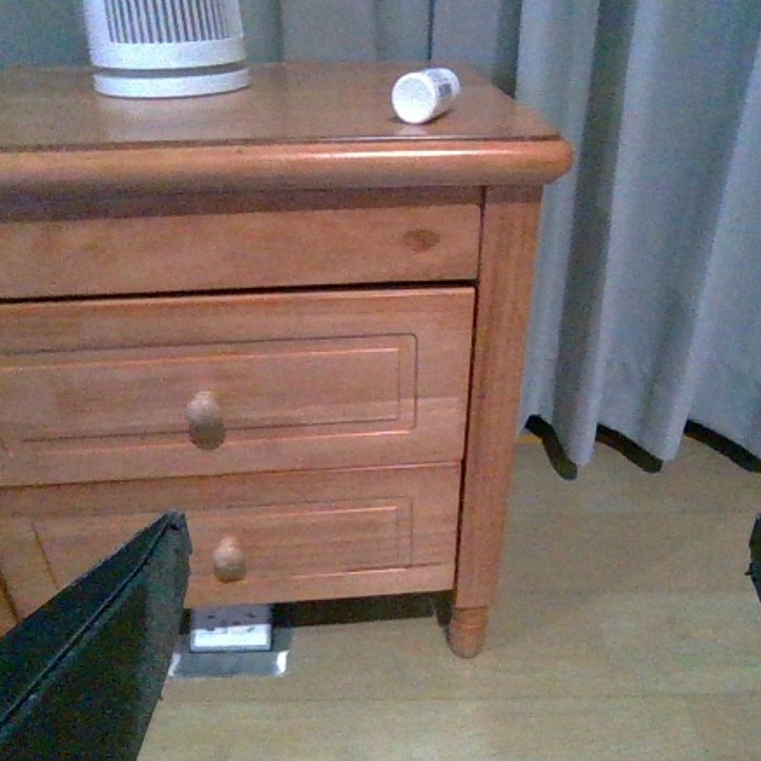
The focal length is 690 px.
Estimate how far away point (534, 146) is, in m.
0.415
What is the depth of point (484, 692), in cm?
67.4
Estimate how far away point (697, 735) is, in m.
0.636
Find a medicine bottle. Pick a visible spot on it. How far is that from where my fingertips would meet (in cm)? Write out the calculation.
Where the fingertips would meet: pixel (463, 537), depth: about 10.0 cm
Medicine bottle: pixel (425, 96), depth: about 42.8 cm
Ahead = object depth - fingertip depth = 42.8 - 10.0 = 32.8 cm
Right of the fingertips: about 0.2 cm
Down from the fingertips: about -20.1 cm
Straight-line distance = sqrt(ahead^2 + right^2 + down^2) = sqrt(32.8^2 + 0.2^2 + (-20.1)^2) = 38.5 cm
